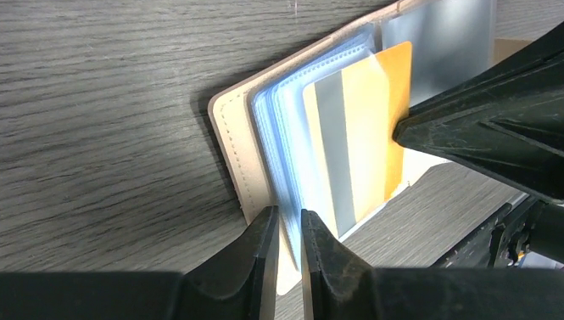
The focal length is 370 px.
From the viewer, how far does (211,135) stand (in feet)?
0.42

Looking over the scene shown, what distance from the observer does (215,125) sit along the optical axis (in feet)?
0.40

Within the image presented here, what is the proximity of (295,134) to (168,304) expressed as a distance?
10.7 cm

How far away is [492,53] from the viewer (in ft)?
0.69

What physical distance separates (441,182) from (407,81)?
0.12 meters

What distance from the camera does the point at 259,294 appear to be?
0.271 ft

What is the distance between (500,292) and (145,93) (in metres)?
0.10

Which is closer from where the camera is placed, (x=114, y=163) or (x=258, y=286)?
(x=258, y=286)

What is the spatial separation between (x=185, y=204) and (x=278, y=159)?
0.124 ft

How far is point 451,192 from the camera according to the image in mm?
272

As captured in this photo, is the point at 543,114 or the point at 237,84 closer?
the point at 237,84

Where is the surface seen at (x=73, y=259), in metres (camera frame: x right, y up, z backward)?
(-0.062, -0.030, -0.110)

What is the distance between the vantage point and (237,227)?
146 millimetres

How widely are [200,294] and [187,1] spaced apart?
0.09 meters

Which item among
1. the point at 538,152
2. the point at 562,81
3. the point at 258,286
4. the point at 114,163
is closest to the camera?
the point at 258,286

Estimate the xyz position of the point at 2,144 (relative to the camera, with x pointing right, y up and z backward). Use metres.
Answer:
(-0.069, 0.004, -0.091)

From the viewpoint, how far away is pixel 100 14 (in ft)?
0.32

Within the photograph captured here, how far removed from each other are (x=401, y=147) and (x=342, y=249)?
0.10 meters

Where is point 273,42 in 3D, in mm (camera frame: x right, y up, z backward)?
(-3, 42, -133)

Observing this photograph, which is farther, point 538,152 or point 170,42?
point 538,152

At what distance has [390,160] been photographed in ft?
0.59

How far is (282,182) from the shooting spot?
145mm

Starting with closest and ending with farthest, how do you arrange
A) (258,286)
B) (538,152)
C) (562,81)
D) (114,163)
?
1. (258,286)
2. (114,163)
3. (562,81)
4. (538,152)
